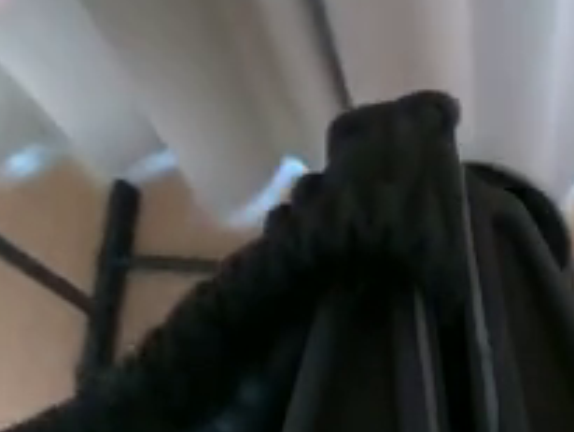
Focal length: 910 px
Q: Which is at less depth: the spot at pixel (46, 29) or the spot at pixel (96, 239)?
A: the spot at pixel (46, 29)
